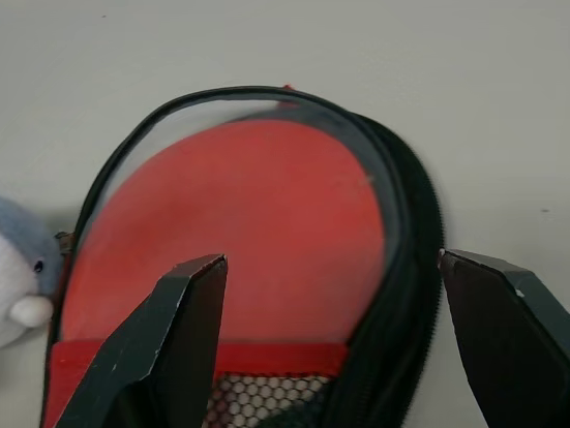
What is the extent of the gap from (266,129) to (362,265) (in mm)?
90

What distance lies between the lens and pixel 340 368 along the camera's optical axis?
0.436 feet

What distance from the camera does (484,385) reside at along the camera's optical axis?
80 millimetres

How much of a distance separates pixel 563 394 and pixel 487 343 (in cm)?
1.9

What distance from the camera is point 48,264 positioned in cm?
19.7

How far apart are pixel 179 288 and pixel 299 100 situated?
156 mm

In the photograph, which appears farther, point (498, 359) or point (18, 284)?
point (18, 284)

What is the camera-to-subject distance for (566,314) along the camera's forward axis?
0.068 meters

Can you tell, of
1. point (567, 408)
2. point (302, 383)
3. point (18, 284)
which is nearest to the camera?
point (567, 408)

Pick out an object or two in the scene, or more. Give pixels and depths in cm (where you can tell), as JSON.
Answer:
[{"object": "zip", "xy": [415, 274]}, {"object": "table tennis paddle", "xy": [239, 223], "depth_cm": 17.4}]

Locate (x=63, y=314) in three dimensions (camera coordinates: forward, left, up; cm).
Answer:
(18.8, 10.3, -4.7)

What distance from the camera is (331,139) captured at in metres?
0.188

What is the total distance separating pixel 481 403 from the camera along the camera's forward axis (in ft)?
0.265

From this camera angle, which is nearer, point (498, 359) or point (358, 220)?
point (498, 359)

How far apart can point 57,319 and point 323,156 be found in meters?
0.149

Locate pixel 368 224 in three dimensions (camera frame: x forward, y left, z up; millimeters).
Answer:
(158, -32, -4)

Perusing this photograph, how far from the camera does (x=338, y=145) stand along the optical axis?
0.184 metres

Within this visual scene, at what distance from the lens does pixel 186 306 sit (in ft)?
0.236
